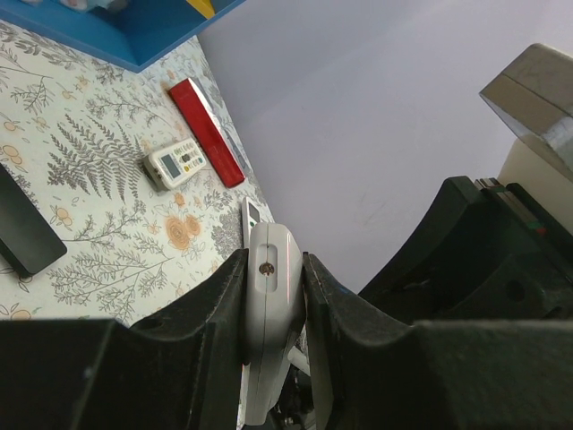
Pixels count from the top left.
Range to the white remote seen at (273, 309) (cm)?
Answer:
It's about 11.4 cm away.
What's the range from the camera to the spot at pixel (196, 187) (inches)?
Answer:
The depth is 20.5 in.
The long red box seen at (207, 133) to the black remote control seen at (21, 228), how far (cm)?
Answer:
Roughly 37.1 cm.
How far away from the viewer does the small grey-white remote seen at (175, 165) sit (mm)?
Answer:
Its depth is about 447 mm.
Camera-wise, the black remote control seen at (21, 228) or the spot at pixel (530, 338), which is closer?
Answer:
It looks like the spot at pixel (530, 338) is nearer.
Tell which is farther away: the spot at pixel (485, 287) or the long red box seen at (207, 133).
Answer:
The long red box seen at (207, 133).
